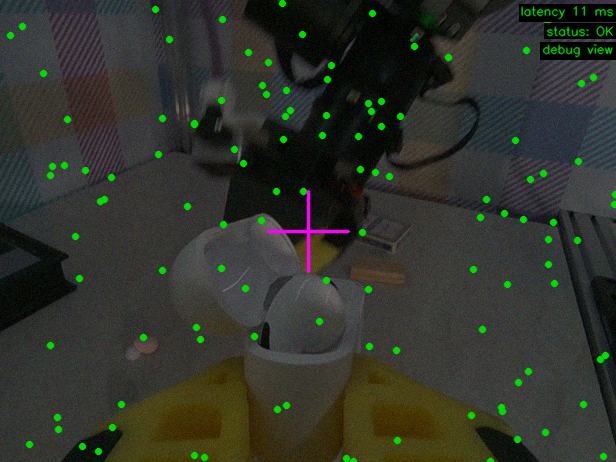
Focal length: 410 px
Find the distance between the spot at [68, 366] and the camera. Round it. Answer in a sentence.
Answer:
In camera coordinates, the spot at [68, 366] has a depth of 33 centimeters.
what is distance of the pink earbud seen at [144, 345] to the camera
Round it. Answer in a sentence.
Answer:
The distance from the camera to the pink earbud seen at [144, 345] comes out to 34 centimeters.
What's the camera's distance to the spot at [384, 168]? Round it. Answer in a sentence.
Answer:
The spot at [384, 168] has a depth from the camera of 76 centimeters.
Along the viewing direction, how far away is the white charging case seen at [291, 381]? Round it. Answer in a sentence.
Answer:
Relative to the camera, the white charging case seen at [291, 381] sits at a depth of 7 centimeters.
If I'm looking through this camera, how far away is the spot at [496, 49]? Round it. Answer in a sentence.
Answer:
Measured from the camera, the spot at [496, 49] is 62 centimeters away.
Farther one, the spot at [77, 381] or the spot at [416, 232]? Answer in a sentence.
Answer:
Looking at the spot at [77, 381] and the spot at [416, 232], the one further back is the spot at [416, 232].
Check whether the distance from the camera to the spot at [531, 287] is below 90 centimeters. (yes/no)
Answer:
Yes.
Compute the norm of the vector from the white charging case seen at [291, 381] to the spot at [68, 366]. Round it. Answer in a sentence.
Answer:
Measured point to point, the white charging case seen at [291, 381] and the spot at [68, 366] are 34 centimeters apart.
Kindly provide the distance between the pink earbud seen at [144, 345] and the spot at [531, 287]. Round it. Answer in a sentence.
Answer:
The direct distance between the pink earbud seen at [144, 345] and the spot at [531, 287] works out to 42 centimeters.
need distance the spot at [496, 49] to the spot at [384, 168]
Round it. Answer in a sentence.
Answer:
The 3D distance between the spot at [496, 49] and the spot at [384, 168] comes to 26 centimeters.
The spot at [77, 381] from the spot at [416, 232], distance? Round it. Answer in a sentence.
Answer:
A straight line from the spot at [77, 381] to the spot at [416, 232] would be 44 centimeters long.
